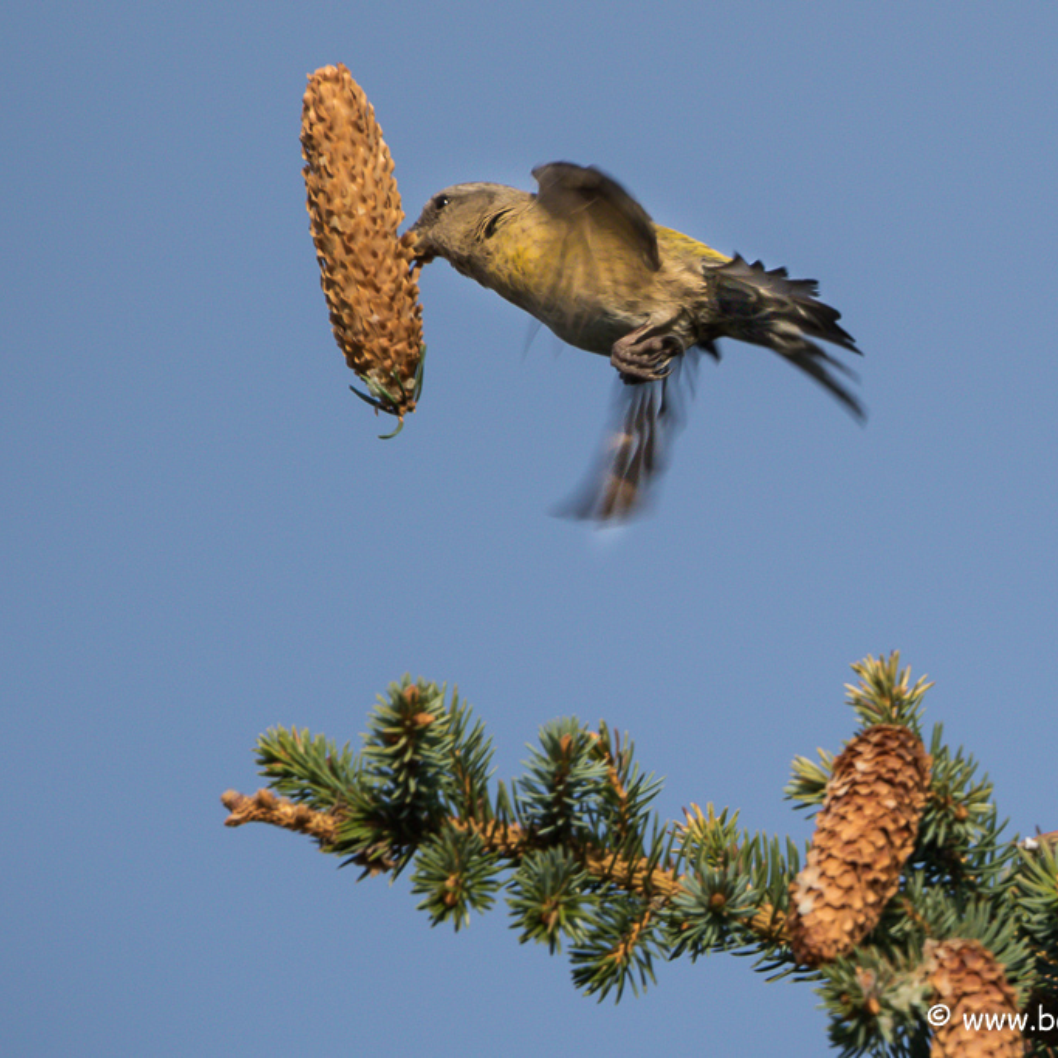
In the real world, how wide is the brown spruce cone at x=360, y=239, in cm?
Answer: 2.9 cm
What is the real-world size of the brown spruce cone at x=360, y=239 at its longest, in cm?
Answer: 11.5 cm
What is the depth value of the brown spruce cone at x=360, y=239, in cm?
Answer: 58.3 cm
